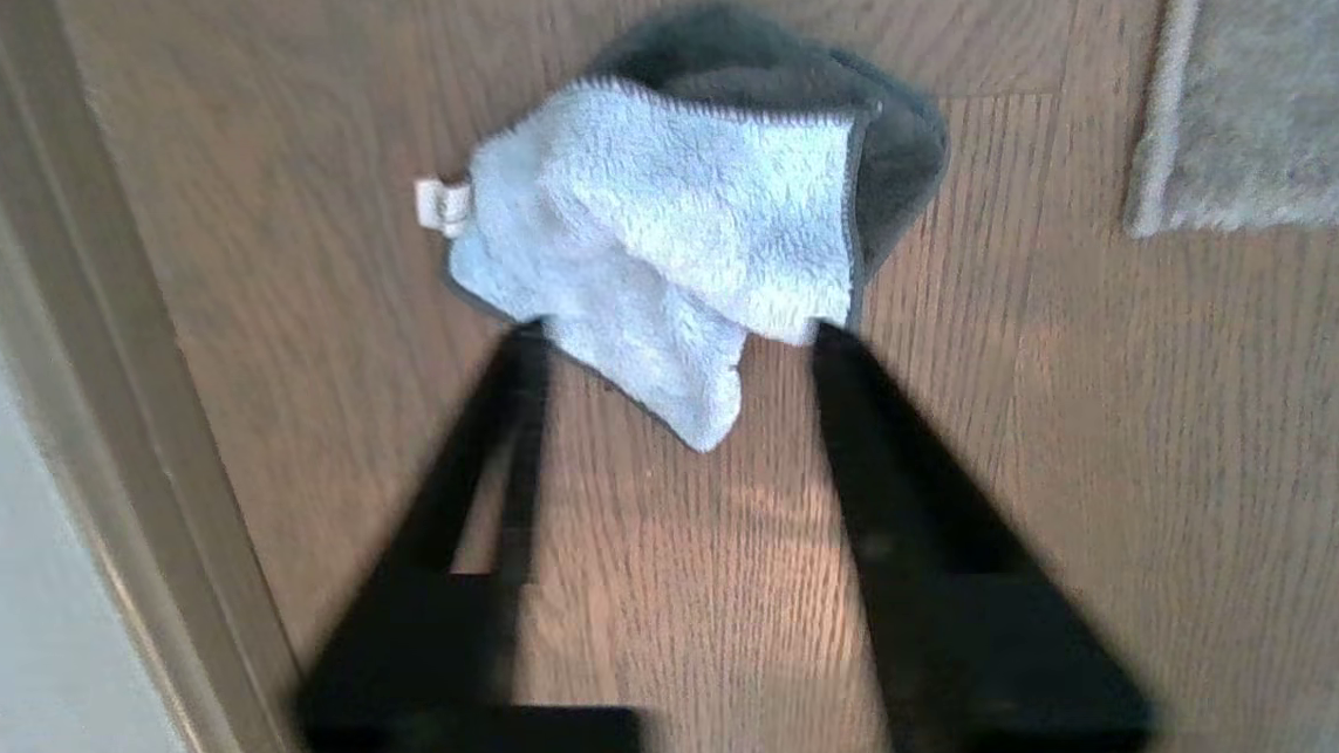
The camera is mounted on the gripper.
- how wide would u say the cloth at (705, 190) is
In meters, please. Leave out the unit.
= 0.115
